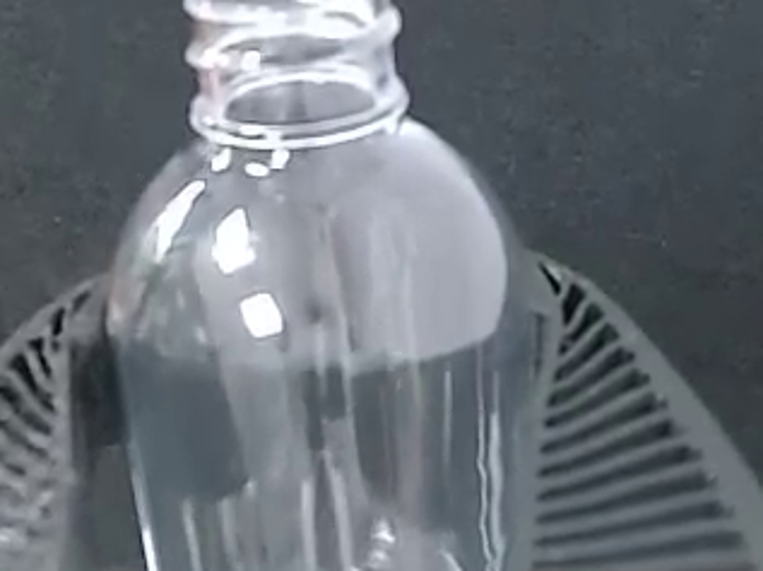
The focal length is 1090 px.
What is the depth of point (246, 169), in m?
0.107
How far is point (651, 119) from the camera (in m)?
0.299
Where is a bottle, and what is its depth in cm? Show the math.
Position in the image: (321, 309)
Edges: (111, 338), (533, 338)
Apparent span = 533 − 111 = 422 px
Real span ≈ 4.3 cm
Distance = focal length × real span ÷ apparent span = 1090 × 4.3 ÷ 422 = 11.1 cm
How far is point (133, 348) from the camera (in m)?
0.111
